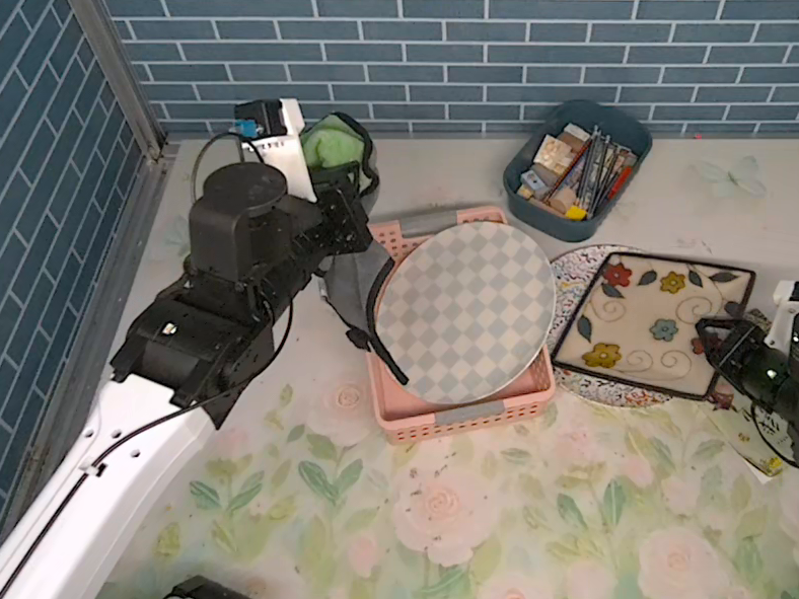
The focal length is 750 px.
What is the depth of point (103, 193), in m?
1.130
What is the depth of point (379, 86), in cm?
118.0
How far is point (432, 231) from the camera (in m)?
1.046
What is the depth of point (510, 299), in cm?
95.4
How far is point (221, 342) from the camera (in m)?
0.494
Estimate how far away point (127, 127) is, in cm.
120.8
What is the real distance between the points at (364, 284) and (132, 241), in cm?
61.4
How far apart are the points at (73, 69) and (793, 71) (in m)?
1.067
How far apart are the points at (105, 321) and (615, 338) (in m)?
0.699
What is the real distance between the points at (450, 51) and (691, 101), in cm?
40.3
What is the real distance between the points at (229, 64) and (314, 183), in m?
0.630
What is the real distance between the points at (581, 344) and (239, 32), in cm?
67.1
